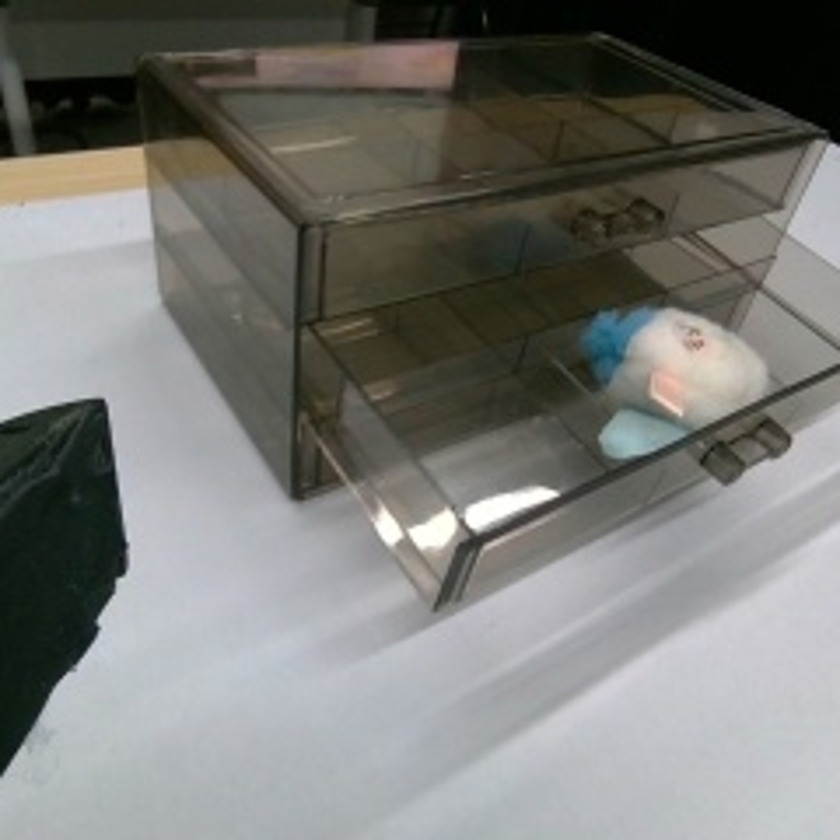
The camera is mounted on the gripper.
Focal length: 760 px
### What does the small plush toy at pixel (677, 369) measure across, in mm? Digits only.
49

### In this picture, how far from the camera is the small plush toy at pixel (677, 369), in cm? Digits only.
22.7

